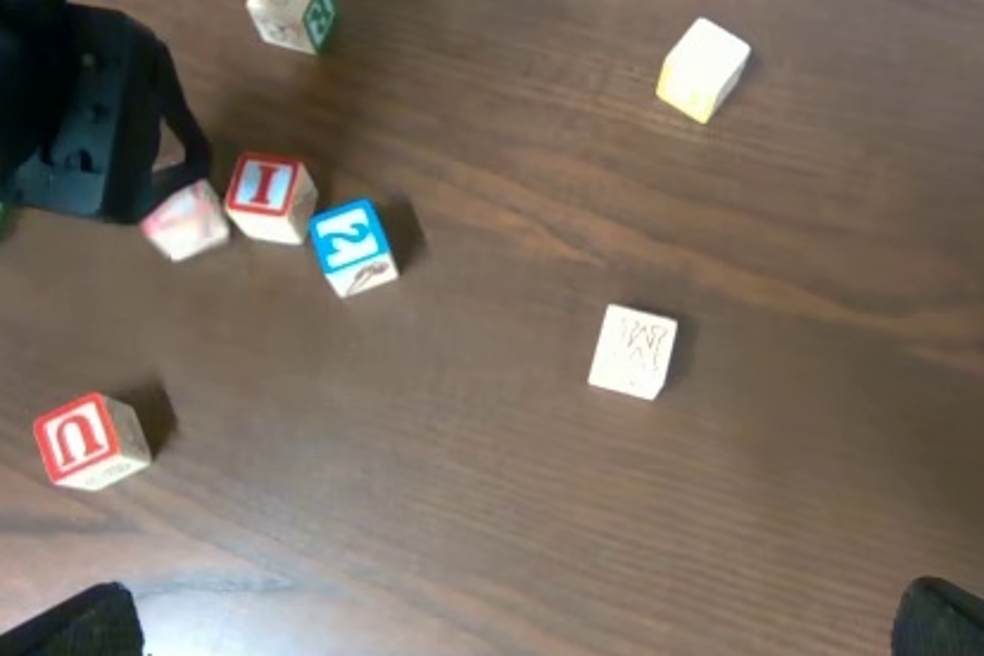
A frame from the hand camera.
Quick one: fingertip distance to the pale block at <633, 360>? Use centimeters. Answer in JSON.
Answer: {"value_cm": 23.8}
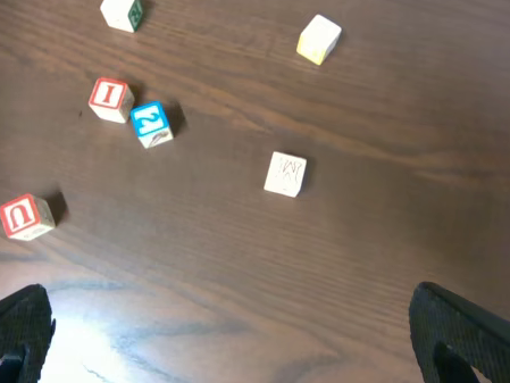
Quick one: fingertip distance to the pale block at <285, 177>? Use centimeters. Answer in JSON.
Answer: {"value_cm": 23.8}
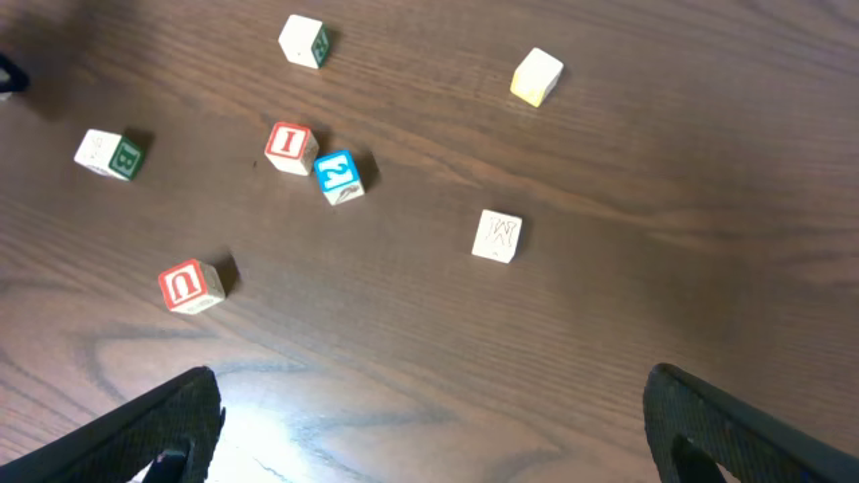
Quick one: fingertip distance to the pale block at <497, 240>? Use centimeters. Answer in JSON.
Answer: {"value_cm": 23.8}
